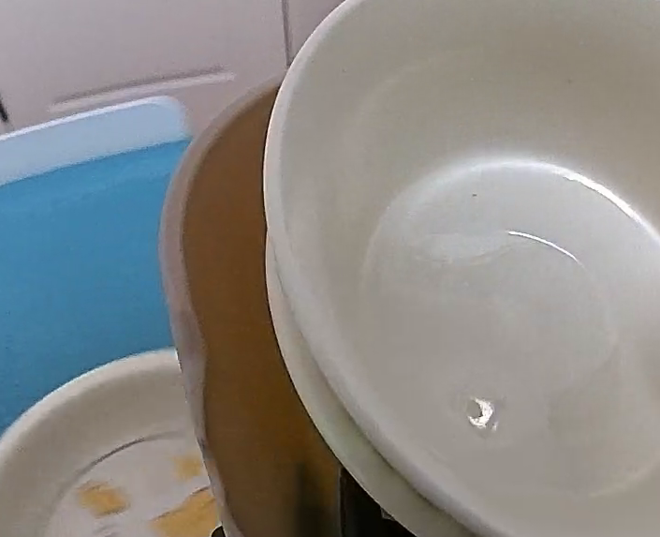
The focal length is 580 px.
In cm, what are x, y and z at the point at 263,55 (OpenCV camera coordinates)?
(-15.7, -51.8, 132.1)

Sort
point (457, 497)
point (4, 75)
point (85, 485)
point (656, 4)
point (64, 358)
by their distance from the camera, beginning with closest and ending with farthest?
point (457, 497) < point (656, 4) < point (85, 485) < point (64, 358) < point (4, 75)

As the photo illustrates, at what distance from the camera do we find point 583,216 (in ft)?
0.406

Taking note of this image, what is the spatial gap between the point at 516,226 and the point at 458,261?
0.055 ft

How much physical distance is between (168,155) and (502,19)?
295mm

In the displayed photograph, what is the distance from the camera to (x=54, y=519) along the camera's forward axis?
0.199m

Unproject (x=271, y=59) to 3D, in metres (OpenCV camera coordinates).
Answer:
(-0.137, -0.511, 1.331)

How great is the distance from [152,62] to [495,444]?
4.538ft

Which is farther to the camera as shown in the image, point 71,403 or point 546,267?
point 71,403

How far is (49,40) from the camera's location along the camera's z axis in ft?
3.854

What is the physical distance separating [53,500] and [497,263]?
0.640 ft

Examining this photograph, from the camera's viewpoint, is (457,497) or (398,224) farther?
(398,224)

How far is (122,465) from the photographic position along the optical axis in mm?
214

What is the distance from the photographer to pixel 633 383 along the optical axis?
108 mm

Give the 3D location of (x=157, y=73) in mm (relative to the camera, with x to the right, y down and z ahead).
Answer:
(-416, -489, 1317)

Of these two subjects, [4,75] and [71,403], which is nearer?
[71,403]

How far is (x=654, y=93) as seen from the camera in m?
0.108

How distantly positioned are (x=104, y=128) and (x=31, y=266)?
0.342 ft

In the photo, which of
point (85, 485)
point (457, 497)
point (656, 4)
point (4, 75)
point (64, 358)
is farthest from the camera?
point (4, 75)

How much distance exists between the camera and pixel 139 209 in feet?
1.104

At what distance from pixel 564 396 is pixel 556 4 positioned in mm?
81

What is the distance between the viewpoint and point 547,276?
119mm

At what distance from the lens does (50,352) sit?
278 mm
